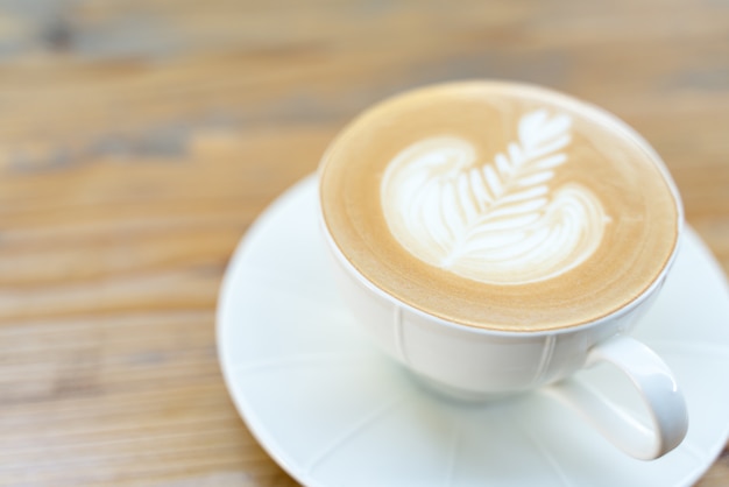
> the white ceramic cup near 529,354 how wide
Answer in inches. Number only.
3.5
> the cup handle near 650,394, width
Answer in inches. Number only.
1.2
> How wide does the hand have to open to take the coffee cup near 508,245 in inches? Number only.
3.4
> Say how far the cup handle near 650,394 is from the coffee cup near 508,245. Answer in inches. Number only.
2.2
